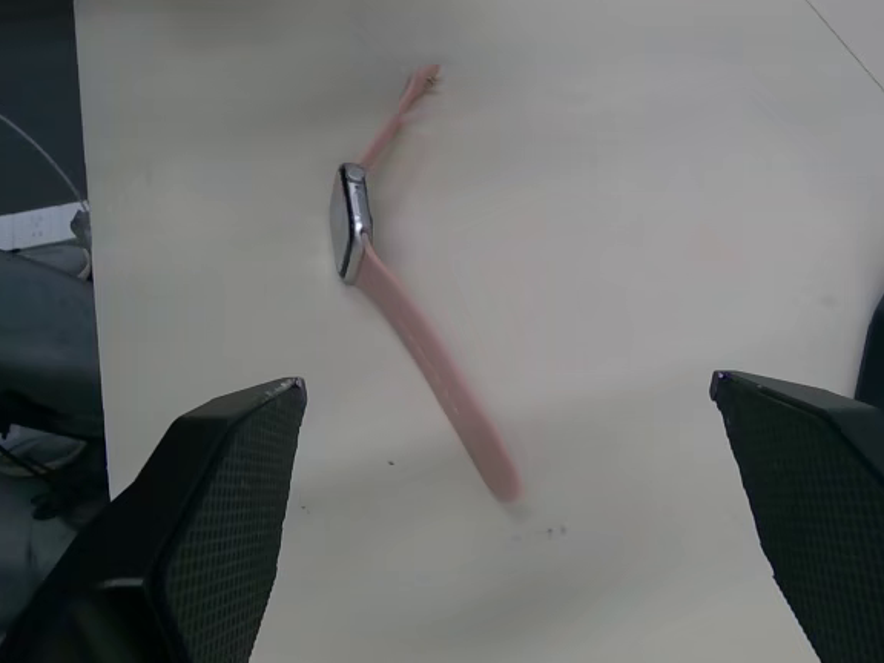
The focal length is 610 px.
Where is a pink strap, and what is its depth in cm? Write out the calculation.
Pixel: (481, 438)
Edges: (363, 258), (518, 497)
Span in pixels = sqrt((518 - 363)^2 + (497 - 258)^2) = 285 px
Physical span: about 10.8 cm
Distance = focal length * physical span / span in pixels = 610 * 10.8 / 285 = 23.1 cm
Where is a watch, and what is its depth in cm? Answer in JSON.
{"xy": [361, 269], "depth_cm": 24.0}
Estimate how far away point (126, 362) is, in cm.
22.0
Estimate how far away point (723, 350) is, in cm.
23.9
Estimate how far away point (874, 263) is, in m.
0.270
